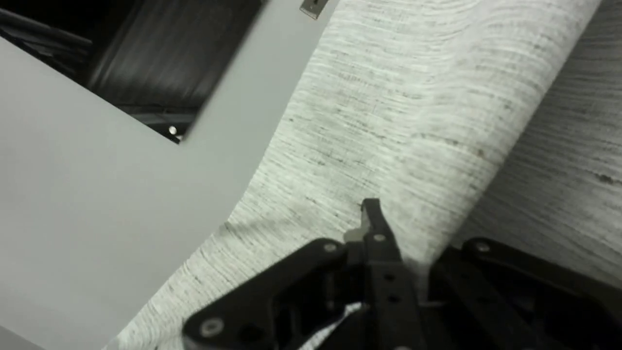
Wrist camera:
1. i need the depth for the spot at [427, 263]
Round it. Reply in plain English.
The camera sees the spot at [427, 263] at a depth of 11cm.
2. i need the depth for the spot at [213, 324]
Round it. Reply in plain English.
The camera sees the spot at [213, 324] at a depth of 9cm.
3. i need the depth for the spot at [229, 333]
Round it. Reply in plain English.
The camera sees the spot at [229, 333] at a depth of 8cm.
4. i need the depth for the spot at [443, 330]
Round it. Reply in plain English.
The camera sees the spot at [443, 330] at a depth of 9cm.
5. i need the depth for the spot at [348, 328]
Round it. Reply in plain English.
The camera sees the spot at [348, 328] at a depth of 9cm.
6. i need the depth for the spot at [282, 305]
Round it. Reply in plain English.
The camera sees the spot at [282, 305] at a depth of 10cm.
